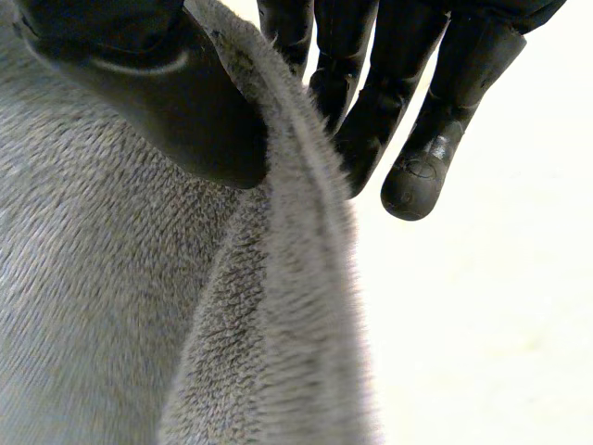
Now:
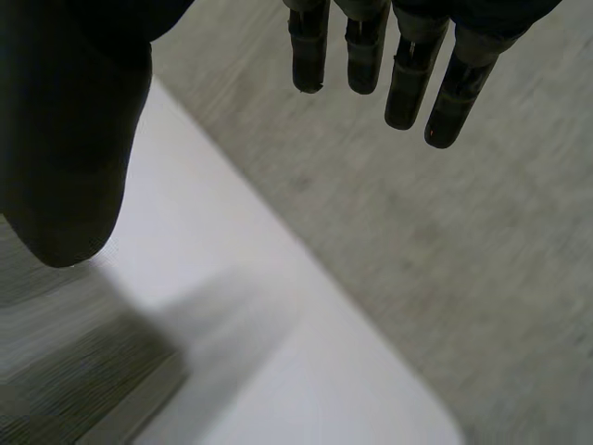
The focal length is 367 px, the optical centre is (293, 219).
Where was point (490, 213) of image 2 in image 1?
[426, 380]
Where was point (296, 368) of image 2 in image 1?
out of view
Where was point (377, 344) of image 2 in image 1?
out of view
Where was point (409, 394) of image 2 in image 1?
out of view
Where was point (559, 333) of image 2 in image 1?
out of view
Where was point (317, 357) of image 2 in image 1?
out of view
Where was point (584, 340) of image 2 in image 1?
out of view
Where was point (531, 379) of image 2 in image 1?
out of view
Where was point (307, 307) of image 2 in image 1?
out of view
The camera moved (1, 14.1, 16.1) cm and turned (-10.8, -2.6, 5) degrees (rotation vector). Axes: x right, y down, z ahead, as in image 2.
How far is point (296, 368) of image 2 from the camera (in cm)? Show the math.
Same point in image 1: out of view, so can't triangulate
Depth ≈ 41.4 cm
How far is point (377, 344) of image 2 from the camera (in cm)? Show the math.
Same point in image 1: out of view, so can't triangulate
Depth ≈ 54.8 cm
